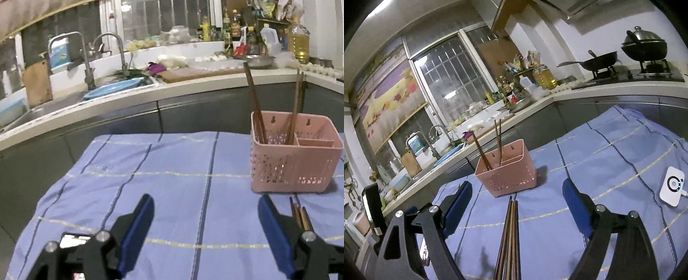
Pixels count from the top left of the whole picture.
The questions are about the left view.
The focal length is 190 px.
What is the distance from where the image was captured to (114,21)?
39.22 inches

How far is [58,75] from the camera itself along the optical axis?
3.237 feet

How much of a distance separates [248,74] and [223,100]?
0.399 m

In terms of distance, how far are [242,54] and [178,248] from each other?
1140mm

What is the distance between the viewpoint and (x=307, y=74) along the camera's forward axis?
29.48 inches

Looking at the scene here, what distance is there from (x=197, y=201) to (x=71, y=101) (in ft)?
2.686

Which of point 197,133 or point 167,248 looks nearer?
point 167,248

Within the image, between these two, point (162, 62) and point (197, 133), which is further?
point (162, 62)

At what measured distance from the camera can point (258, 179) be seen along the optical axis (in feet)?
0.961

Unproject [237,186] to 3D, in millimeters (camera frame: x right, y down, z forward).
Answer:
(121, 85, 331)

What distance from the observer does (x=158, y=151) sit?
47.4 cm

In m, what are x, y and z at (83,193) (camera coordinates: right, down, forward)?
(-0.195, 0.109, 0.369)

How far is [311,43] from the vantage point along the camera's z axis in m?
0.936

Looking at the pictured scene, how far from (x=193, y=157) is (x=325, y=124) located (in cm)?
29.4

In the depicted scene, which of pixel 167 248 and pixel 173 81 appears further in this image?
pixel 173 81

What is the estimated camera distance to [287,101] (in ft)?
2.626

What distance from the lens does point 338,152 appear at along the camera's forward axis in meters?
0.221

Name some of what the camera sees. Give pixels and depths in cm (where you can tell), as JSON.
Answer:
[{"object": "blue checked cloth", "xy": [171, 230], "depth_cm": 27.2}, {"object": "loose chopsticks", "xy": [300, 217]}, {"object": "kitchen counter", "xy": [128, 97], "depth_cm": 64.7}, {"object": "pink perforated basket", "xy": [295, 158], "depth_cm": 25.2}]
